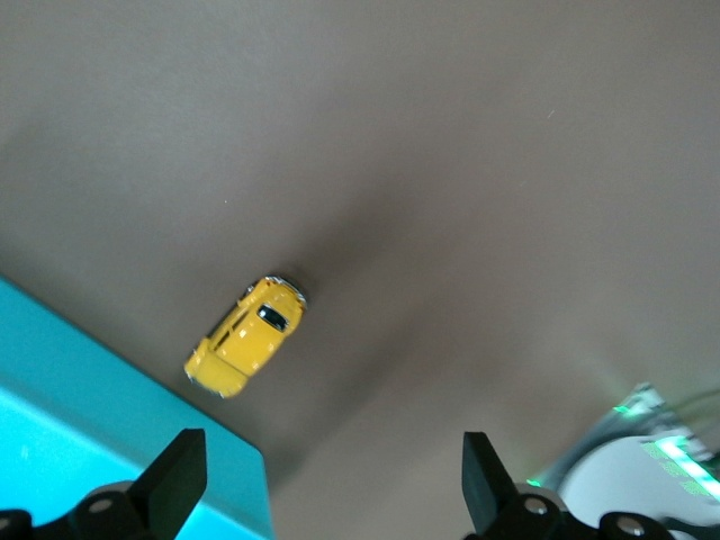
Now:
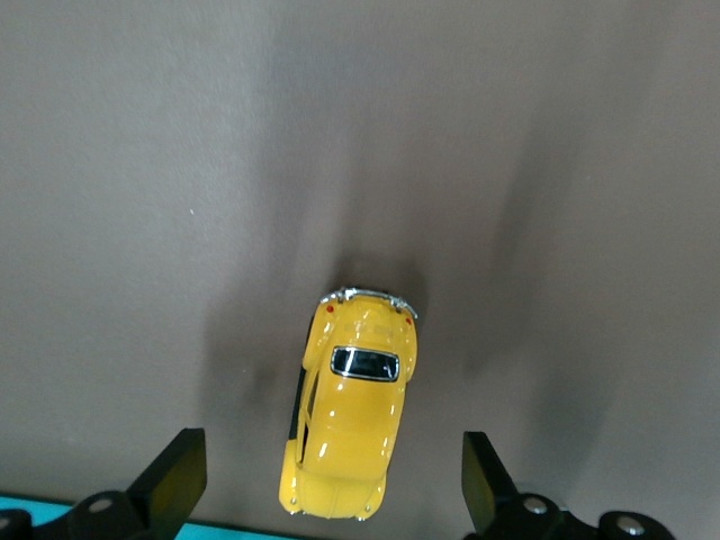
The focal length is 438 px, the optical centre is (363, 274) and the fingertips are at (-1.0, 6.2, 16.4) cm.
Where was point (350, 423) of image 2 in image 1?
[247, 343]
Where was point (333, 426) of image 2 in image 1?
[238, 342]
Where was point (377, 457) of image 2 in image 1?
[251, 366]
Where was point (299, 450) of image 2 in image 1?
[214, 344]
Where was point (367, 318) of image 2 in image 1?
[283, 297]
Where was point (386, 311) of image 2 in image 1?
[293, 298]
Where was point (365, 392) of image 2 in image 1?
[265, 330]
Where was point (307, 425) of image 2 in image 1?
[229, 333]
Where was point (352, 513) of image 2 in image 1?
[220, 390]
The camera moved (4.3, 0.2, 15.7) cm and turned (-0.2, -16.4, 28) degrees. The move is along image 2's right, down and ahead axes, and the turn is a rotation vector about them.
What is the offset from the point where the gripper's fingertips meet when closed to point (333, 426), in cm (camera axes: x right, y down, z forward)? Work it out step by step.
Match in image 1: (238, 342)
Lens distortion: small
Corrected for the turn = (238, 342) rotated by (0.2, 16.4, -28) degrees = (406, 358)
Disparity in x = 406 − 333 = 73 px
Pixels from centre = 406 − 363 = 43 px
Depth = (focal length × move right − pixels from centre × move ahead) ÷ disparity = (438 × 4.3 − 43 × 15.7) ÷ 73 = (1883.4 − 675.1) ÷ 73 = 1208.3 ÷ 73 = 16.6 cm
Right of the camera = (x − centre x) × depth ÷ focal length = (333 − 363) × 16.6 ÷ 438 = -1.1 cm
Down from the camera = (y − centre y) × depth ÷ focal length = (426 − 274) × 16.6 ÷ 438 = 5.8 cm
From the fingertips = (right, down, depth) − fingertips = (-1.1, 5.8, 16.6) − (-1.0, 6.2, 16.4) = (-0.1, -0.4, 0.2) cm
Between the fingers? yes
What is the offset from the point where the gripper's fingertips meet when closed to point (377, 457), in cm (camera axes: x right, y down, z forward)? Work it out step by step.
Match in image 1: (251, 366)
Lens distortion: small
Corrected for the turn = (251, 366) rotated by (0.2, 16.4, -28) degrees = (428, 374)
Disparity in y = 374 − 457 = -83 px
Pixels from centre = 374 − 274 = 100 px
Depth = (focal length × move down − pixels from centre × move ahead) ÷ disparity = (438 × 0.2 − 100 × 15.7) ÷ (-83) = (87.6 − 1570) ÷ (-83) = -1482.4 ÷ (-83) = 17.9 cm
Right of the camera = (x − centre x) × depth ÷ focal length = (377 − 363) × 17.9 ÷ 438 = 0.6 cm
Down from the camera = (y − centre y) × depth ÷ focal length = (457 − 274) × 17.9 ÷ 438 = 7.5 cm
From the fingertips = (right, down, depth) − fingertips = (0.6, 7.5, 17.9) − (-1.0, 6.2, 16.4) = (1.6, 1.3, 1.5) cm
Between the fingers? maybe
